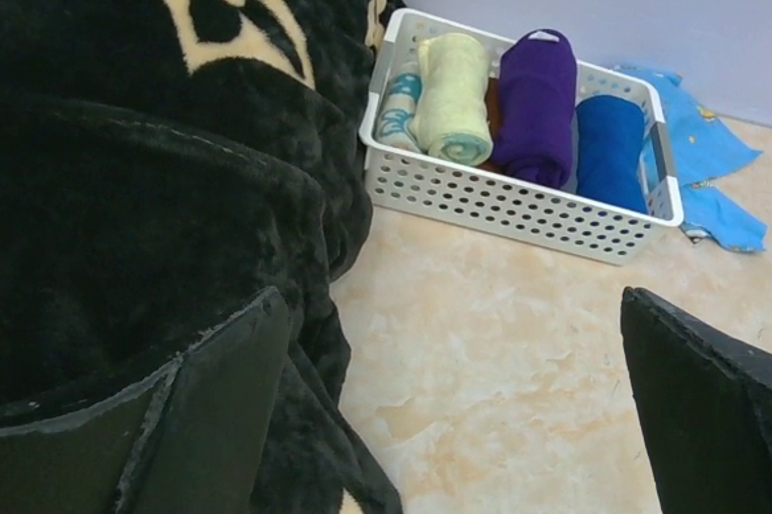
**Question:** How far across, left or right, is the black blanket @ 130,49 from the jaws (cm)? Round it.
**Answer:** left by 16

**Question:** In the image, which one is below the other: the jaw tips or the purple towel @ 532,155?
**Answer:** the jaw tips

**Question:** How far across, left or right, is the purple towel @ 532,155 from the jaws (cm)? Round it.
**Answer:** right by 6

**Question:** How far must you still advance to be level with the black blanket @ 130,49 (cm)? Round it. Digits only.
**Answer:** 17

